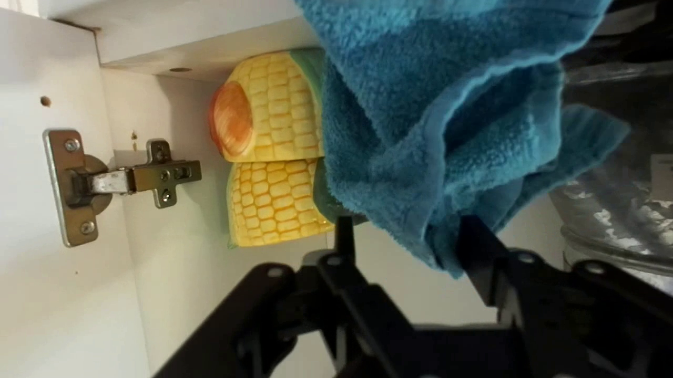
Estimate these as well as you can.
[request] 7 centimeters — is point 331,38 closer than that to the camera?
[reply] Nope.
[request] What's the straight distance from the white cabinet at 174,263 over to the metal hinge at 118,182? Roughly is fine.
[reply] Around 9 centimeters.
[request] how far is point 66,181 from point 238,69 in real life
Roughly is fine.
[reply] Around 12 centimeters.
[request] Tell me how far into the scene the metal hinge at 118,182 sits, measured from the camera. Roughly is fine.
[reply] Around 24 centimeters.
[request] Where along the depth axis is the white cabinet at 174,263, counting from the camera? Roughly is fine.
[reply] Around 30 centimeters.
